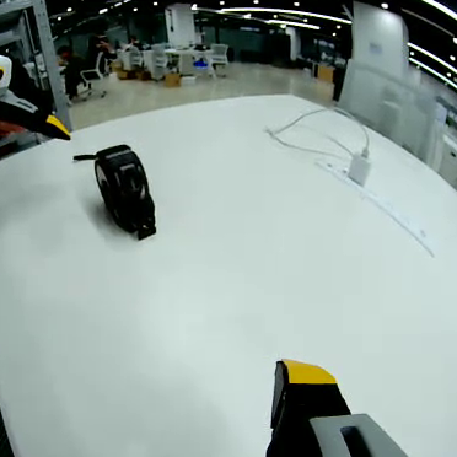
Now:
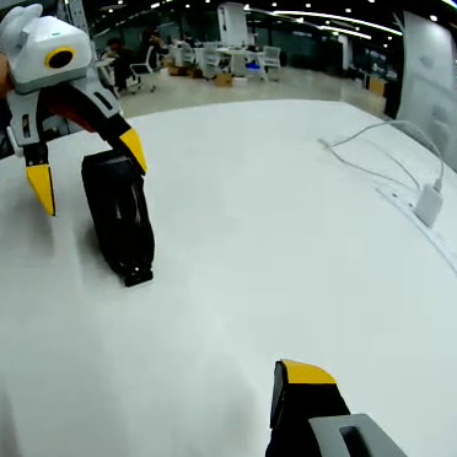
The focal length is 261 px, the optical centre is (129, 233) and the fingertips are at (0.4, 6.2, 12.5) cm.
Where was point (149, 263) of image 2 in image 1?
[153, 221]
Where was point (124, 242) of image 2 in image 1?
[132, 209]
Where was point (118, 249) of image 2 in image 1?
[129, 214]
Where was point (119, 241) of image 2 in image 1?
[129, 208]
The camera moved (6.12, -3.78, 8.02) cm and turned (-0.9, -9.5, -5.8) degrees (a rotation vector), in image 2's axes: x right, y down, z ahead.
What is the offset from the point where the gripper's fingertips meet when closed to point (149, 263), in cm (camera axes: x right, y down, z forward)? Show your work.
Same point in image 1: (153, 221)
Lens distortion: small
Corrected for the turn = (153, 221) rotated by (0.9, 9.5, 5.8) degrees = (199, 221)
Parallax in x = 199 - 149 = 50 px
Pixels from centre = 199 - 129 = 70 px
Depth = (focal length * move right - pixels from centre * move ahead) / parallax = (261 * 6.12 - 70 * 8.02) / 50 = (1597.32 - 561.4) / 50 = 1035.92 / 50 = 20.7 cm
Right of the camera = (x - centre x) * depth / focal length = (149 - 129) * 20.7 / 261 = 1.6 cm
Down from the camera = (y - centre y) * depth / focal length = (263 - 233) * 20.7 / 261 = 2.4 cm
From the fingertips = (right, down, depth) - fingertips = (1.6, 2.4, 20.7) - (0.4, 6.2, 12.5) = (1.2, -3.8, 8.2) cm
Between the fingers? no
